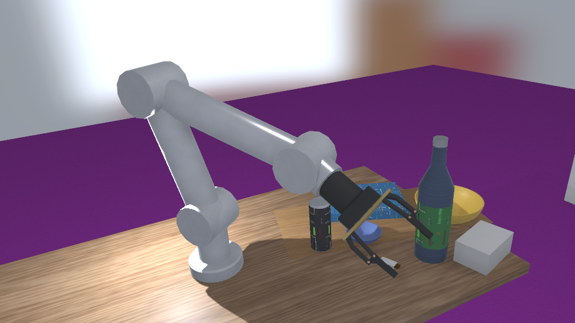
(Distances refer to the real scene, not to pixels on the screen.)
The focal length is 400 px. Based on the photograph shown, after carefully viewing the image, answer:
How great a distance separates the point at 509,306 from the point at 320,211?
1.303 meters

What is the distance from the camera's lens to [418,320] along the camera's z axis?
0.795 m

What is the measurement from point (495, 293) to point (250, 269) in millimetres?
1394

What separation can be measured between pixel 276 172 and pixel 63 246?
7.082 feet

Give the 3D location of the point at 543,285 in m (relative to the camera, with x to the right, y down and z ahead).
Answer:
(1.190, 0.576, 1.837)

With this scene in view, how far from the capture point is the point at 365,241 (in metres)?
0.986

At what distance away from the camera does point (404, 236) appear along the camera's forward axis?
1037mm

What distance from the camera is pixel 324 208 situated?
94.5cm

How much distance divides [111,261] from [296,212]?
1.704 ft

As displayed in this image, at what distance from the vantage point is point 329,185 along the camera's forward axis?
0.766 meters

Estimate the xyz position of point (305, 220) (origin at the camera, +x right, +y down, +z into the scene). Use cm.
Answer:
(5.3, 17.0, 114.2)

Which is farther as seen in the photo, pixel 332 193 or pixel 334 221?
pixel 334 221

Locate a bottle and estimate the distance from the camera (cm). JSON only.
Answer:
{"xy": [435, 206], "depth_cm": 86.9}

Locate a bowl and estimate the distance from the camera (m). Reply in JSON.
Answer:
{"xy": [368, 232], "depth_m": 1.053}

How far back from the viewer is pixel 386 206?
1.129 meters

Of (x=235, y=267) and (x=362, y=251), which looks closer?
(x=235, y=267)

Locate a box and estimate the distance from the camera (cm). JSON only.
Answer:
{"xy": [482, 247], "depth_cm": 88.2}

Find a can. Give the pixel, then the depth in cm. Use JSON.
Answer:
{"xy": [320, 224], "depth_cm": 96.1}

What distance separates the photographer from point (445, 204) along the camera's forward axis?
2.840ft

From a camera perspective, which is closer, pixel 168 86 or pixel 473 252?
pixel 168 86

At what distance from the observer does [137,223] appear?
102.63 inches
